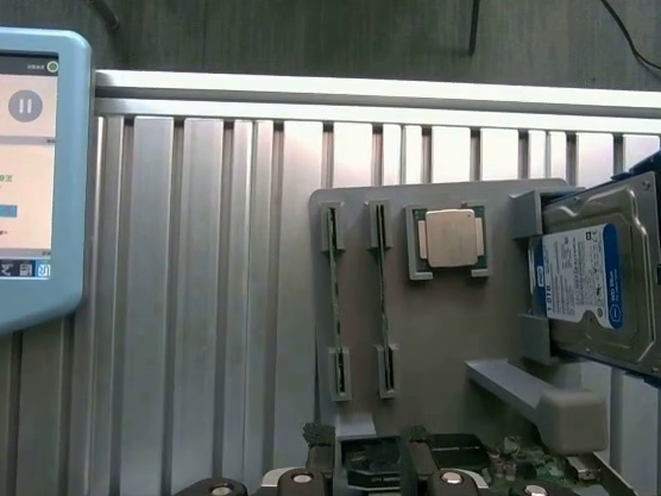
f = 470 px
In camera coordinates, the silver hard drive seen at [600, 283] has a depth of 263 mm.
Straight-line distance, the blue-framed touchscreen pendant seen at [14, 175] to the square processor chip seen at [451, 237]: 325 mm.
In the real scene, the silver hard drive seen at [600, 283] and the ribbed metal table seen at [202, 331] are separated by 280 mm, point to point.
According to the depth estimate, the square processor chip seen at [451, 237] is 352 mm from the camera.
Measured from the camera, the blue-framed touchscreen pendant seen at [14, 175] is 347 mm away.
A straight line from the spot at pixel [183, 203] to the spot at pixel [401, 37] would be 1087 mm long.
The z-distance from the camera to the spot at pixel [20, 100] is 351 mm.
